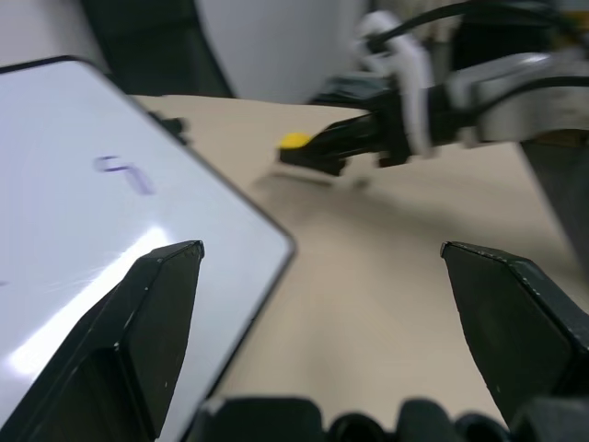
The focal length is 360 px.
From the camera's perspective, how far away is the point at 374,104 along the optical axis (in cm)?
27.6

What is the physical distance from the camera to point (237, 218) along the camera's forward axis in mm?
236

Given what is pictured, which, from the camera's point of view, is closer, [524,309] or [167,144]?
[524,309]

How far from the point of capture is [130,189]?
205mm

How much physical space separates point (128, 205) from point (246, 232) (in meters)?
0.071

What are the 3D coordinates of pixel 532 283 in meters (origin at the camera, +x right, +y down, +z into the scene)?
(0.046, 0.012, 0.069)

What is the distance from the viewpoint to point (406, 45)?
245mm

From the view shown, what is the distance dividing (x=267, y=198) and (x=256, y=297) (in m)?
0.151

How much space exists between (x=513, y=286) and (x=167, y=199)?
0.617 ft

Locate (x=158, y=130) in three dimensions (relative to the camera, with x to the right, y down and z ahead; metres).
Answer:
(-0.092, -0.063, 0.247)

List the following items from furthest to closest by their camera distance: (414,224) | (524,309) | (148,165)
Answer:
1. (414,224)
2. (148,165)
3. (524,309)

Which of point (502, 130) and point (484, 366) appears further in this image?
point (502, 130)

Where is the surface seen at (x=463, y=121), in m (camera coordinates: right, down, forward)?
(0.117, -0.071, 0.250)

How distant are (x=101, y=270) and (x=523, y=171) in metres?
0.392

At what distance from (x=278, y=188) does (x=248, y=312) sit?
0.181m

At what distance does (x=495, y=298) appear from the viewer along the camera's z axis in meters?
0.077

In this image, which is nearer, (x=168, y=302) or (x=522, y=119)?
(x=168, y=302)

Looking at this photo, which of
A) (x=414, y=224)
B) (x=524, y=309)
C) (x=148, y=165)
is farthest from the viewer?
(x=414, y=224)

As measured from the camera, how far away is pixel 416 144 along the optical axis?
270mm

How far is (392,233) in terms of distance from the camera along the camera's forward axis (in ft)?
0.979

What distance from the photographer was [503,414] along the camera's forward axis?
0.074m

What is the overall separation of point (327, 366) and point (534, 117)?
0.206m

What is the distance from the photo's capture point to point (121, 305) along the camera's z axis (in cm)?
6.4
